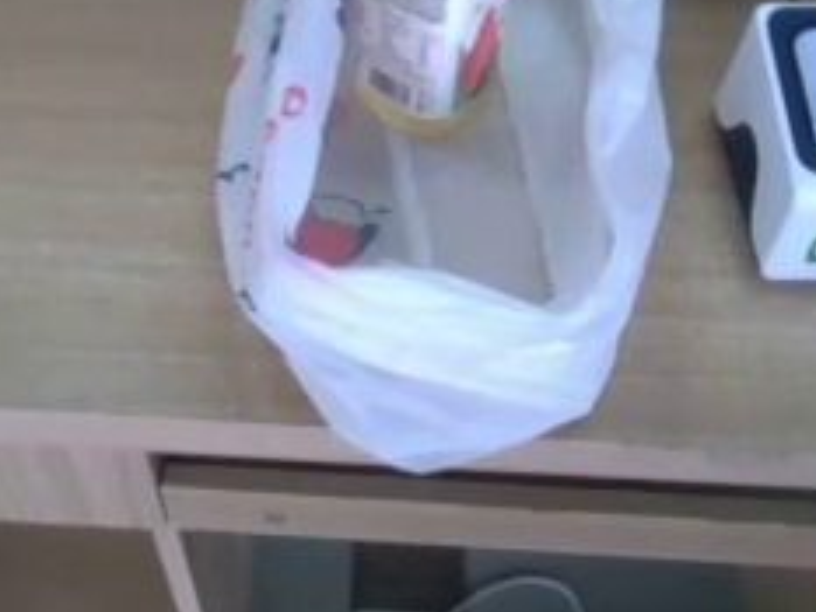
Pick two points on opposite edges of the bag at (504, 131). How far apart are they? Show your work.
True size ≈ 18.3 cm
Opposite edges: (221, 147), (662, 123)
Size in the image = sqrt((662 - 221)^2 + (147 - 123)^2) = 442 px
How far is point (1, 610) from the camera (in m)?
1.02
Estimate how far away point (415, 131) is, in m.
0.54
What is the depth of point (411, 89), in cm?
51.9
